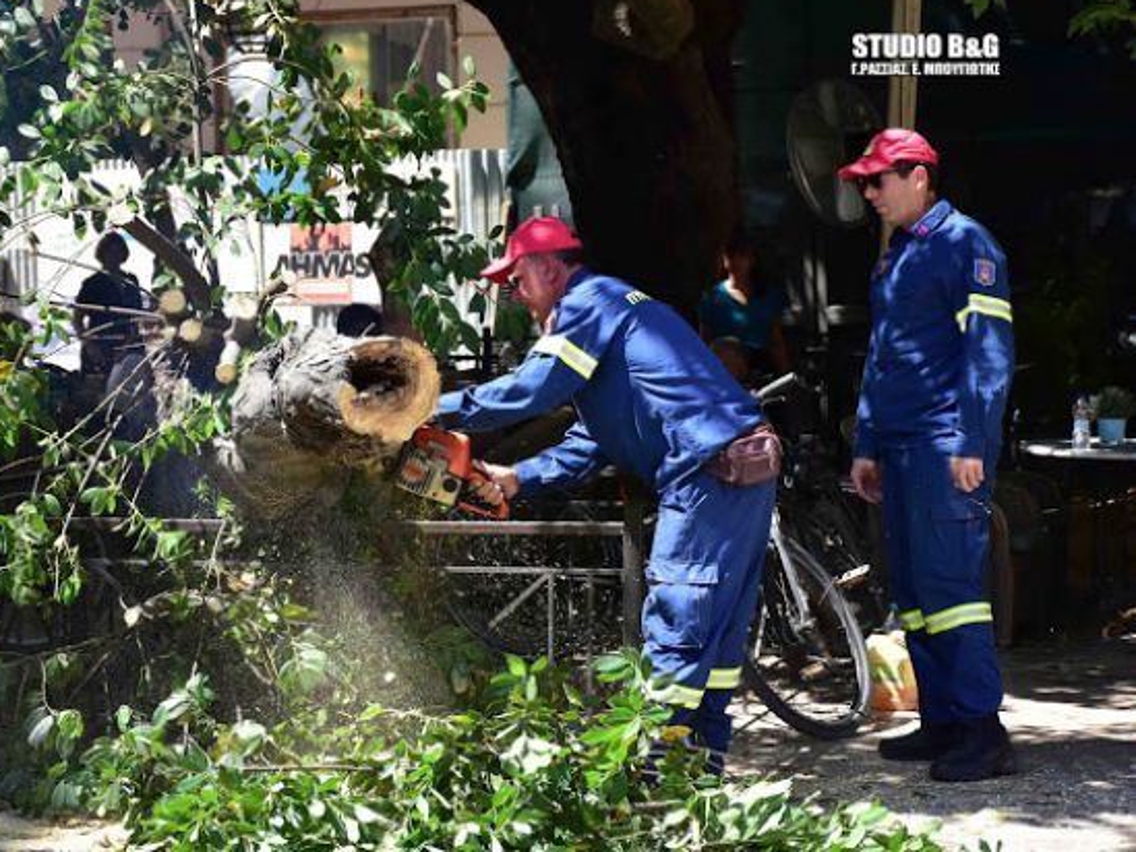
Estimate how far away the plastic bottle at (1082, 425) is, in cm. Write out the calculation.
Edges: (1082, 395), (1080, 449)
Actual span: about 24.0 cm
Span in pixels = sqrt((1082 - 1080)^2 + (449 - 395)^2) = 54 px
Focal length: about 3580 px
Depth = focal length * actual span / span in pixels = 3580 * 24.0 / 54 = 1591.1 cm
